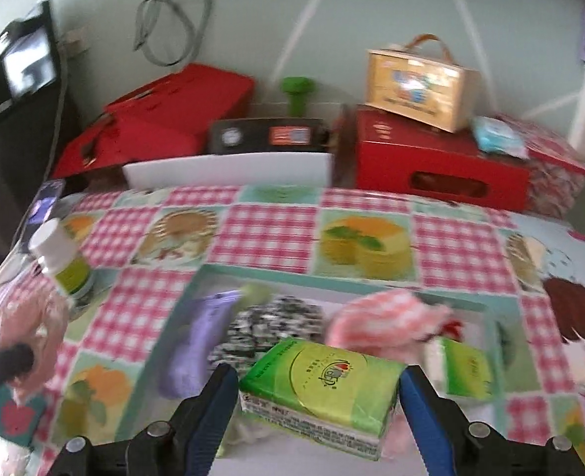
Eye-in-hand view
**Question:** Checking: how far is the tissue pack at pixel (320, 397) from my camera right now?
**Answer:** 0.094 m.

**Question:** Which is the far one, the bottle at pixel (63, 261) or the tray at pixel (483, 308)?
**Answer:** The bottle.

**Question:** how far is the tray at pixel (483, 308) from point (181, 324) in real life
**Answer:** 0.286 m.

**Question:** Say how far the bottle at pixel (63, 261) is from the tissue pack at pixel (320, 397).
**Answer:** 0.353 m.

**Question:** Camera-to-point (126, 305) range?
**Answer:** 0.312 m.

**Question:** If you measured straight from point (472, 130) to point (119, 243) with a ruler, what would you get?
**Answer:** 0.658 m.

